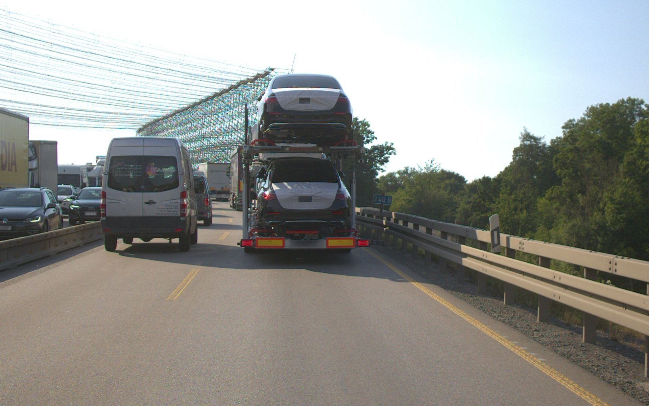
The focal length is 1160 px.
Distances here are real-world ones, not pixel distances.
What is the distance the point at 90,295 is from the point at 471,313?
5.38 meters

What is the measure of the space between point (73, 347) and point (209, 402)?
3.16 m

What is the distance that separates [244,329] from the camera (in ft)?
41.1

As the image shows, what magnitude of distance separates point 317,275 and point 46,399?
1219 cm

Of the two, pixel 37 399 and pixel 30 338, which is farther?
pixel 30 338

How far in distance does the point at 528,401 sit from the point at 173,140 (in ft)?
59.8

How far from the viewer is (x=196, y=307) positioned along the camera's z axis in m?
15.0

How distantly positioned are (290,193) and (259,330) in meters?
9.73

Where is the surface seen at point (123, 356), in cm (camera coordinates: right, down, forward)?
(-178, 141, 1039)

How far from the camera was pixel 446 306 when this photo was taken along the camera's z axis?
15322mm

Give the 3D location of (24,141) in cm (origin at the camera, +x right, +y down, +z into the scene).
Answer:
(-1016, -194, 3955)

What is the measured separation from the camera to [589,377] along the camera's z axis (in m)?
9.51

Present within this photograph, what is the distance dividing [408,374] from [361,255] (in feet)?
52.3

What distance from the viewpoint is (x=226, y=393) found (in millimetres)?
8642

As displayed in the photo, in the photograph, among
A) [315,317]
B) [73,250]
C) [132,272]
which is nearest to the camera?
[315,317]

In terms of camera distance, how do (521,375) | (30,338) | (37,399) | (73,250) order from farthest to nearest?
(73,250)
(30,338)
(521,375)
(37,399)

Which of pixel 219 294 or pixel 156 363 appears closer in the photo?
pixel 156 363

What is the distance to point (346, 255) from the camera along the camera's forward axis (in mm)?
25750

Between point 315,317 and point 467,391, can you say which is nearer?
point 467,391

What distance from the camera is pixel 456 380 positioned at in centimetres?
928

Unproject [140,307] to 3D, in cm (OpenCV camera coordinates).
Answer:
(-232, 136, 1473)

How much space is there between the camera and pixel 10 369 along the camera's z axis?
9.63 metres

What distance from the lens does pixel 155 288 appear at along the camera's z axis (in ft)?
57.2
